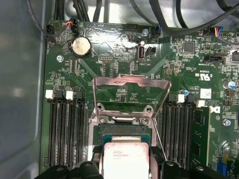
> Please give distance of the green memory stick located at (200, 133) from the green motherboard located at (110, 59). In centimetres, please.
12.4 cm
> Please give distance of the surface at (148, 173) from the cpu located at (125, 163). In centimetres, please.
2.4 cm
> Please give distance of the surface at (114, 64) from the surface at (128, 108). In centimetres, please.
5.3 cm
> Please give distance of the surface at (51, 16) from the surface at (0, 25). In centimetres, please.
9.0 cm
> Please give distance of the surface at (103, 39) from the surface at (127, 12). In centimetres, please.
5.1 cm
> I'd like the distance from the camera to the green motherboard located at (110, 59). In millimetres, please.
178 mm
